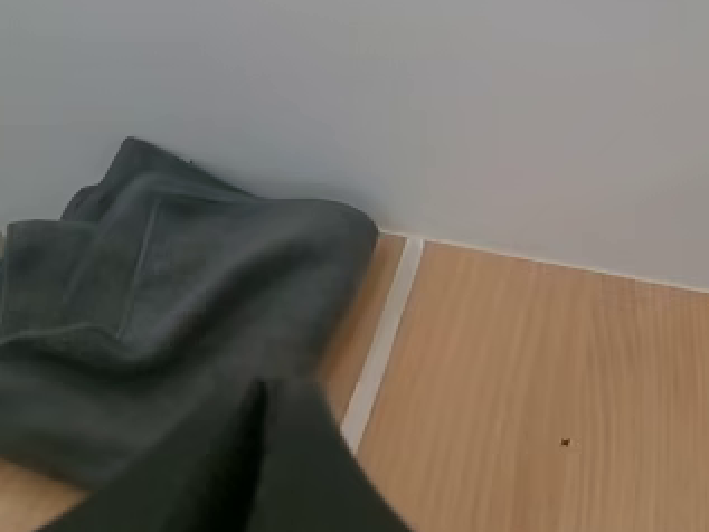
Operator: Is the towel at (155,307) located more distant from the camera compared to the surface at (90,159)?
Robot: no
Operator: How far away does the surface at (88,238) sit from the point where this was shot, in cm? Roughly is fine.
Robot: 51
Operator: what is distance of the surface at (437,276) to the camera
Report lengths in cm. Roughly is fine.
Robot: 52
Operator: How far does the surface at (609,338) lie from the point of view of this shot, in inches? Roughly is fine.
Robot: 19
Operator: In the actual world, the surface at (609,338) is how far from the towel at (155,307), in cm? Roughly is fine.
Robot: 25
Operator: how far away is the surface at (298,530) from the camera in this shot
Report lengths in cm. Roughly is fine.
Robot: 8
